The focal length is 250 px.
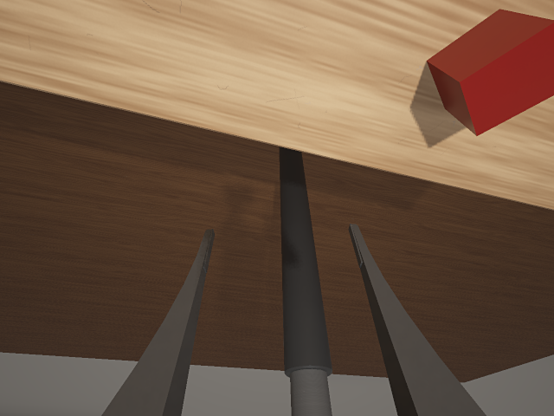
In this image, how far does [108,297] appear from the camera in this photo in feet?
7.41

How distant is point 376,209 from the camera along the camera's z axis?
4.965 ft

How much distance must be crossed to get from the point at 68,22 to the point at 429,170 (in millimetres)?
219

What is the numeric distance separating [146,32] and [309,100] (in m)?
0.09

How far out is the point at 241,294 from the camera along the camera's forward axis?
7.312 ft

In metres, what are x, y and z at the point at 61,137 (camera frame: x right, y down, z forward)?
(-0.996, -0.327, 1.176)

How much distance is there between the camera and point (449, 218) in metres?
1.57

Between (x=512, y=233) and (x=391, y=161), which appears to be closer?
(x=391, y=161)

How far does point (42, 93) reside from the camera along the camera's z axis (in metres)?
1.04

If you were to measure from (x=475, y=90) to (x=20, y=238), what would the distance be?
2.39 m

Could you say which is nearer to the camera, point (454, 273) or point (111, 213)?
point (111, 213)

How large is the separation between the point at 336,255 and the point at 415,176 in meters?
1.73

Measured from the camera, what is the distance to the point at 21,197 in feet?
4.69

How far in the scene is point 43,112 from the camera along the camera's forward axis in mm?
1093

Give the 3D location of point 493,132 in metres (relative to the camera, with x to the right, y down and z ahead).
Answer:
(0.134, -0.047, 0.157)

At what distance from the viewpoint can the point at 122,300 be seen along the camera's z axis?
7.523 ft

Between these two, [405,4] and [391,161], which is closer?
[405,4]
